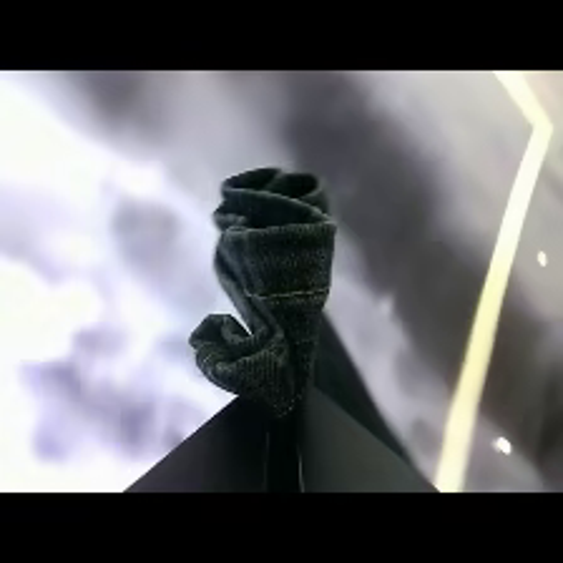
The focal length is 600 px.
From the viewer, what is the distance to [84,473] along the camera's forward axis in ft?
0.90
